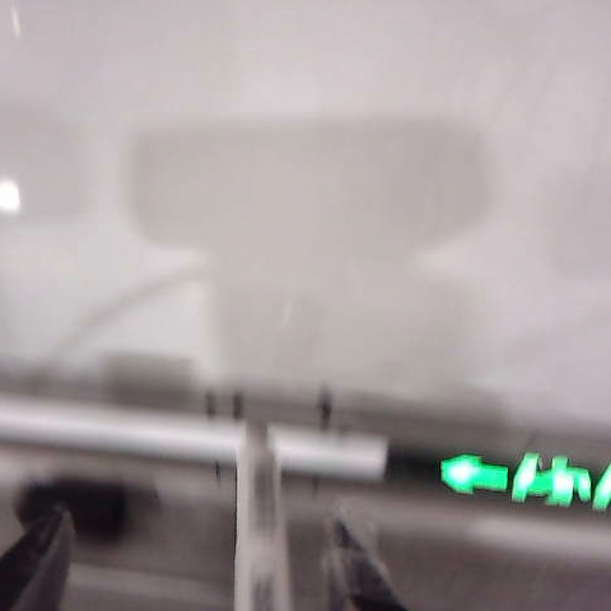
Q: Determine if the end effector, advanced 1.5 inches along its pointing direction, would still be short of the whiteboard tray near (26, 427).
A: yes
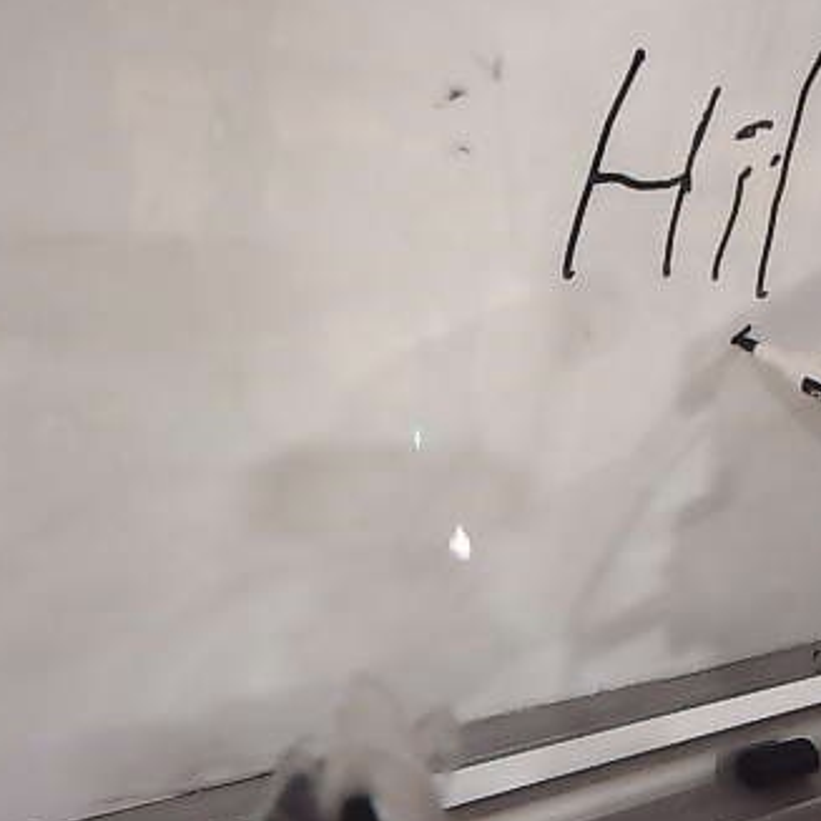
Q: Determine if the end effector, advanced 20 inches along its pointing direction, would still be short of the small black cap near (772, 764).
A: no
